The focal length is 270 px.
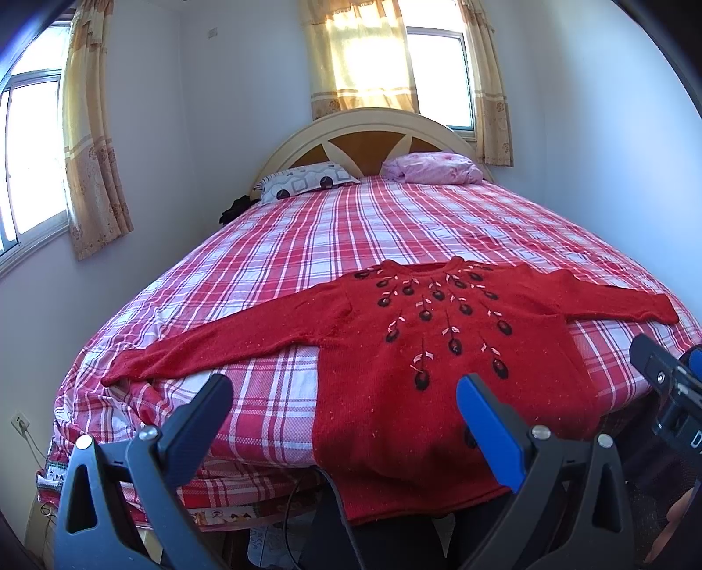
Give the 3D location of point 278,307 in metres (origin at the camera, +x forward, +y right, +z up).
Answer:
(0.456, -0.111, -0.013)

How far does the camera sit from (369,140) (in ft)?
5.563

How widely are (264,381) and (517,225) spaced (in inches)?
33.02

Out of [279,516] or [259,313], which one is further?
[259,313]

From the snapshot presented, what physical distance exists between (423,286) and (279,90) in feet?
6.612

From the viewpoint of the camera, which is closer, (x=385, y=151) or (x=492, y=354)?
(x=492, y=354)

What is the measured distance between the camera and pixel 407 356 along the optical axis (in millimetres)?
316

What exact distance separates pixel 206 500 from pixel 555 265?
756mm

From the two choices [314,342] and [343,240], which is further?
[343,240]

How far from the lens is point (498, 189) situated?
4.184 feet

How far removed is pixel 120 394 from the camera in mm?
286

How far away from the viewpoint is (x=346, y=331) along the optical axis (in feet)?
1.224

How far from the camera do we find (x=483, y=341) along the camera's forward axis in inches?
12.23

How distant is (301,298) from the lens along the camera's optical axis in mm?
470

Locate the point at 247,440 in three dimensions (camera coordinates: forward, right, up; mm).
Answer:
(253, -105, -155)

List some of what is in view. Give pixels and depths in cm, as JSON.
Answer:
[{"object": "plaid bedspread", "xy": [351, 228], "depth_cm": 77.6}, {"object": "red knit sweater", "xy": [443, 350], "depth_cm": 31.8}]

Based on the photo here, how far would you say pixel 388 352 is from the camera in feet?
1.050

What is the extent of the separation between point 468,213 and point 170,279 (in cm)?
98.4
